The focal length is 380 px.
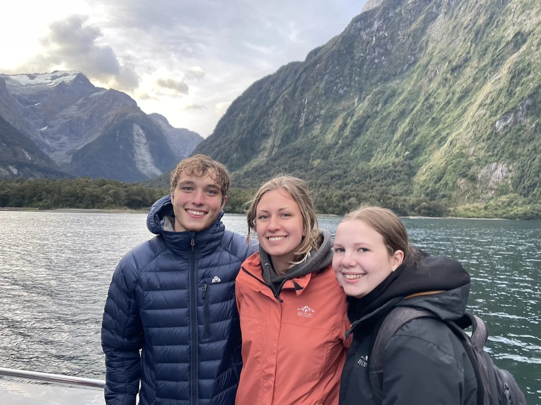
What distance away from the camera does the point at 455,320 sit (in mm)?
1765

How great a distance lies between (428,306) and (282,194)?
3.85ft

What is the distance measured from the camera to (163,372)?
2.50m

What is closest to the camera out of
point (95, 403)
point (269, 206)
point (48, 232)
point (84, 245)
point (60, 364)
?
point (269, 206)

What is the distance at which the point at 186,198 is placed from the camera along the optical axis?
8.62 ft

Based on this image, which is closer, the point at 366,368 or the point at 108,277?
the point at 366,368

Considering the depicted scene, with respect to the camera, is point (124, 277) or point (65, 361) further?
point (65, 361)

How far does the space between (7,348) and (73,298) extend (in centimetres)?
642

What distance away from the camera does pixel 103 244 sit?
4007 centimetres

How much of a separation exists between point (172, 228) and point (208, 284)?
512 millimetres

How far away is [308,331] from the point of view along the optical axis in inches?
86.4

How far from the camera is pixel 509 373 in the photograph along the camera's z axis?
1.83m

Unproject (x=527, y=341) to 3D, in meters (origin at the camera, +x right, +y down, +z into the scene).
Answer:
(9.52, 5.17, 14.20)

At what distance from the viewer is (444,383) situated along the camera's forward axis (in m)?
1.51

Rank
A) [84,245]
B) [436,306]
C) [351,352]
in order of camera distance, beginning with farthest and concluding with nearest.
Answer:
[84,245] > [351,352] > [436,306]

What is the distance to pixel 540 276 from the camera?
2632cm

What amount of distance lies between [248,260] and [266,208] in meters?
0.37

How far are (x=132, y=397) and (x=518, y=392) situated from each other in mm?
2333

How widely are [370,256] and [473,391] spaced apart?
713 millimetres

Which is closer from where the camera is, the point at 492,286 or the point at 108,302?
the point at 108,302

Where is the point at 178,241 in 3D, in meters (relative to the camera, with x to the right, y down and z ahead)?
(-0.62, 0.26, 2.57)

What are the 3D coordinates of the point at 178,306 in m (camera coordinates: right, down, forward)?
(-0.62, 0.70, 2.53)

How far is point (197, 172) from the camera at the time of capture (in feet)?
8.66
